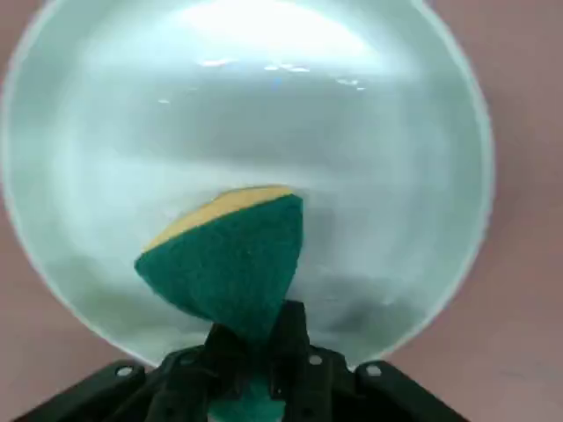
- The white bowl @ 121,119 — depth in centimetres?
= 13.4
